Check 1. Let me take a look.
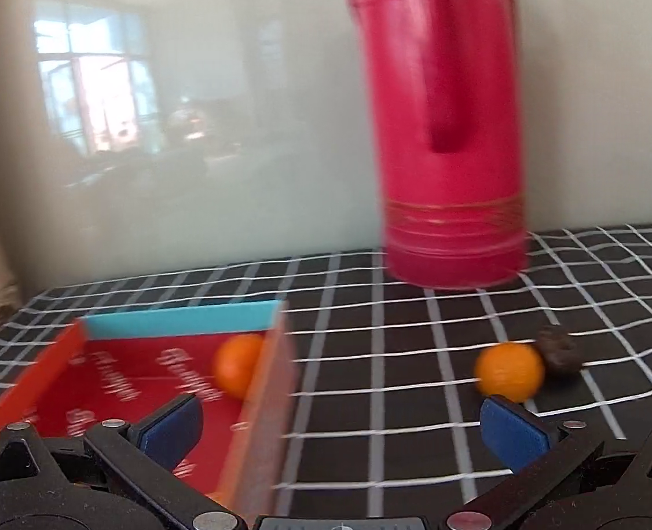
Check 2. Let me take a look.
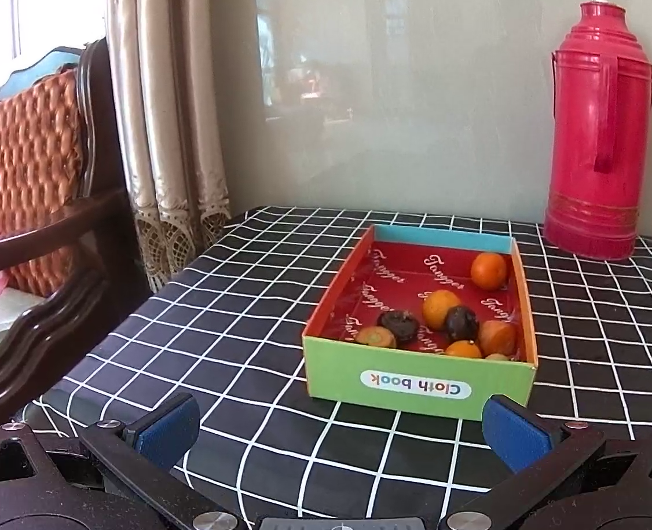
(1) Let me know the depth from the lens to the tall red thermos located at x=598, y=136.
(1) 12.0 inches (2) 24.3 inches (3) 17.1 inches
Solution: (3)
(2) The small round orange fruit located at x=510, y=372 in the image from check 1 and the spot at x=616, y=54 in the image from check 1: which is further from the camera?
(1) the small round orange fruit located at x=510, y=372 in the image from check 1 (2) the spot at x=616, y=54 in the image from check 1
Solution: (2)
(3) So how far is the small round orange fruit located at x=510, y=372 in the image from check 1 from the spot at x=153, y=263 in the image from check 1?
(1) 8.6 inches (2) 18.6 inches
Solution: (2)
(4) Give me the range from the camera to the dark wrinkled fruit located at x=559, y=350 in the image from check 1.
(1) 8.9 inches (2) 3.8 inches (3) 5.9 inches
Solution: (1)
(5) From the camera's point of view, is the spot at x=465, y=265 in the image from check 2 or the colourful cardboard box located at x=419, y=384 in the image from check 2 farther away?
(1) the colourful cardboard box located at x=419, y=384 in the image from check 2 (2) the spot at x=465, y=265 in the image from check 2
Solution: (2)
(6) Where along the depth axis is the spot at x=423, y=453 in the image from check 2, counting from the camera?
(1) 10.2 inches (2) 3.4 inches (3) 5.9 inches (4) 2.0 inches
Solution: (1)
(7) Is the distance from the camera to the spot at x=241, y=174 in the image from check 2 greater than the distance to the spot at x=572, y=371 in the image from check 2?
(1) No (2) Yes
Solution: (2)
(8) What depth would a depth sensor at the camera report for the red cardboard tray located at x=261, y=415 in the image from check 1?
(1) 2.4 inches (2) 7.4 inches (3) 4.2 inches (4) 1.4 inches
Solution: (2)
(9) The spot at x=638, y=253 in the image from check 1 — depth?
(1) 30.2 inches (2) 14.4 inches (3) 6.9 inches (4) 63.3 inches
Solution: (2)
